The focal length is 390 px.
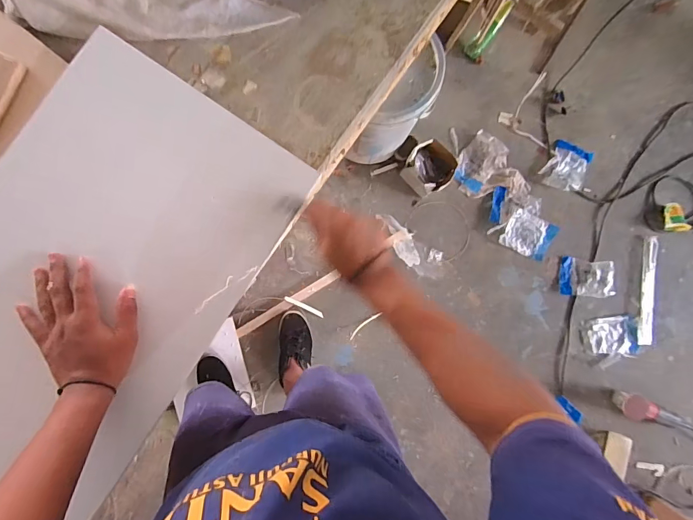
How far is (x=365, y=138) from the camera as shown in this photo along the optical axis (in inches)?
46.12

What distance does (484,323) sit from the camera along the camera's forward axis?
1.379m

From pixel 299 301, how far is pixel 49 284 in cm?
91.0

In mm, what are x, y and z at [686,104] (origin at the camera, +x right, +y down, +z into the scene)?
(1277, -589, 1553)

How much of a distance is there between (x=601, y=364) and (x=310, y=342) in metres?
1.012

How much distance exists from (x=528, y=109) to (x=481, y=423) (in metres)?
1.365

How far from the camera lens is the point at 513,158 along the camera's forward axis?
1.478 meters

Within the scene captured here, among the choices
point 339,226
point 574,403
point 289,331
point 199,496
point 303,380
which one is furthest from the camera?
point 574,403

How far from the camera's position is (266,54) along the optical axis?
1.714 feet

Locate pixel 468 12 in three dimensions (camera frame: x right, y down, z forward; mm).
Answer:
(378, -772, 1245)

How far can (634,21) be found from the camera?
1.550m

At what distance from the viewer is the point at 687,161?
1569mm

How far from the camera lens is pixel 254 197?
466 millimetres

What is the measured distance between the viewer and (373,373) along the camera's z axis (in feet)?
4.282

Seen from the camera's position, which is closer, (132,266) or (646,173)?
(132,266)

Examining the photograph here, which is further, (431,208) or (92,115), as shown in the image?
(431,208)

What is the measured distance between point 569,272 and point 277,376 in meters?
1.082

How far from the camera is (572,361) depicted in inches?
55.56

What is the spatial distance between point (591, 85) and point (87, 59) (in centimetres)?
158.9

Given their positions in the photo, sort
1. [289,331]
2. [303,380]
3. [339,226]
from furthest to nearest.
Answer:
1. [289,331]
2. [303,380]
3. [339,226]

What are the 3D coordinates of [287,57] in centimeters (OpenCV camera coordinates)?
(-8.1, -27.4, 52.5)

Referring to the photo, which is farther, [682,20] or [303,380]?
[682,20]

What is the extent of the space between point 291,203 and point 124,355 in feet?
0.856
